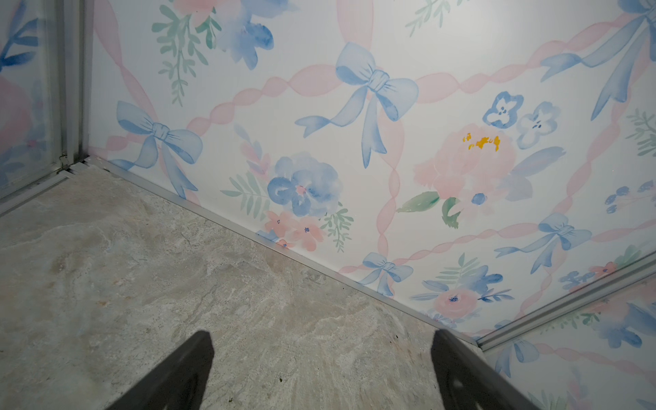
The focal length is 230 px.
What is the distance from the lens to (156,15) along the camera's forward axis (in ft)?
1.067

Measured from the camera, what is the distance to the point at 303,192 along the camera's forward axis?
0.483 m

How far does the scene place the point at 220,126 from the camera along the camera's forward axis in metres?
0.409

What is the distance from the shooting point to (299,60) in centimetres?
35.4

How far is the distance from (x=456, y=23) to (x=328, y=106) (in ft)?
0.698

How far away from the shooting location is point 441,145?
42.8cm

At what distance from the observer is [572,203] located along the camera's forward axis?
493 mm

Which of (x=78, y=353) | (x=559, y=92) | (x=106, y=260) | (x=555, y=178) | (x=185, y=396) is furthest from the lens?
(x=555, y=178)

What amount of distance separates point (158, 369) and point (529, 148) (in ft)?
1.927

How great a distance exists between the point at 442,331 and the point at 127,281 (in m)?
0.402

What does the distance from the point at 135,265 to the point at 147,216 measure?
0.299 feet

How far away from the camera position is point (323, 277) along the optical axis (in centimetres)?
54.8

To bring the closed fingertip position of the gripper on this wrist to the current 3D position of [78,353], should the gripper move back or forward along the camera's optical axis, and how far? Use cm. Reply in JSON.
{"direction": "forward", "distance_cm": 15.9}

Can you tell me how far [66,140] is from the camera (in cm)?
39.4

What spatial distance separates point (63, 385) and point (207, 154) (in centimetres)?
33.9

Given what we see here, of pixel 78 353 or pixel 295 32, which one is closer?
pixel 78 353

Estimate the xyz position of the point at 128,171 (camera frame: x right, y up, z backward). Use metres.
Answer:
(-0.389, 0.071, -0.456)

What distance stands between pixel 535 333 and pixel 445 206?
561mm

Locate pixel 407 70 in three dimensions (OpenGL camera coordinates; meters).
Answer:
(0.133, 0.205, -0.363)

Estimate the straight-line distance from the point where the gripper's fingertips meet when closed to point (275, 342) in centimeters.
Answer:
34.1

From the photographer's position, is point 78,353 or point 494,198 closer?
point 78,353

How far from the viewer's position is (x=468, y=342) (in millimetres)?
753

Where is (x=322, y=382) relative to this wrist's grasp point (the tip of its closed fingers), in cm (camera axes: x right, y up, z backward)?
(-0.3, -22.3, -29.0)

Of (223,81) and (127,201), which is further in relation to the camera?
(127,201)

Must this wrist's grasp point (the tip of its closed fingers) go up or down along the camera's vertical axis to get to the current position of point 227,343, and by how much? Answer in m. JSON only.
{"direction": "down", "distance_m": 0.138}

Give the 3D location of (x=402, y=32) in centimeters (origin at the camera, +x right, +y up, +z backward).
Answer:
(11.5, 24.3, -33.6)

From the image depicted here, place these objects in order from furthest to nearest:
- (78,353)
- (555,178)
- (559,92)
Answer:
(555,178) > (559,92) > (78,353)
